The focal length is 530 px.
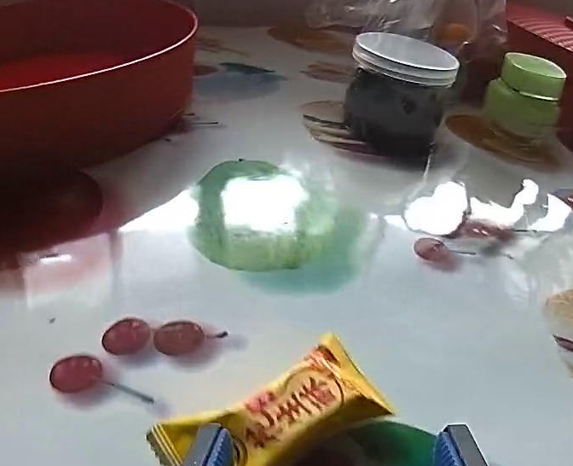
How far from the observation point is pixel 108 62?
392 millimetres

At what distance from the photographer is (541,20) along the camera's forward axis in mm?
454

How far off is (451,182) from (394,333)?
14.0 centimetres

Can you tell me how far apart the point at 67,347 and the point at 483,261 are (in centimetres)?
20.0

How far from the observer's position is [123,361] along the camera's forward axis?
18.4 centimetres

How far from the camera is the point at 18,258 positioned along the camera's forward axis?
0.219m

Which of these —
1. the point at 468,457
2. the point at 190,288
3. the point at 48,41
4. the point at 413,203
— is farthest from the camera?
the point at 48,41

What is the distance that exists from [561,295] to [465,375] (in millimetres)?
88

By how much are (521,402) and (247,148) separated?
8.18 inches

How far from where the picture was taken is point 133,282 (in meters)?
0.215

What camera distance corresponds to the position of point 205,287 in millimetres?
219

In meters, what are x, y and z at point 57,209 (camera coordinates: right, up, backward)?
(-0.115, 0.014, -0.247)

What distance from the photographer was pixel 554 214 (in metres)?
0.304

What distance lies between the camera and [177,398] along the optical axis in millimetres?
175

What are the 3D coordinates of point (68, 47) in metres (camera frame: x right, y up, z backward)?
(-0.183, 0.160, -0.396)

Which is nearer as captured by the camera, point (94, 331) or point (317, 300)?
point (94, 331)

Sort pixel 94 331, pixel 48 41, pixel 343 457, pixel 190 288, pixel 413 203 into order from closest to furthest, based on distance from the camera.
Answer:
pixel 343 457
pixel 94 331
pixel 190 288
pixel 413 203
pixel 48 41

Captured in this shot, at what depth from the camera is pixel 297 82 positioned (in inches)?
15.89

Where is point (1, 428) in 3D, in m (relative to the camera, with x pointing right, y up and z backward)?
(-0.101, -0.063, -0.154)

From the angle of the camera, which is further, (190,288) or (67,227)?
(67,227)

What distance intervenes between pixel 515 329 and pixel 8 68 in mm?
409

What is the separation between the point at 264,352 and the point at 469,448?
0.349ft

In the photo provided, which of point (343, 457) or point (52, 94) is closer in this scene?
point (343, 457)
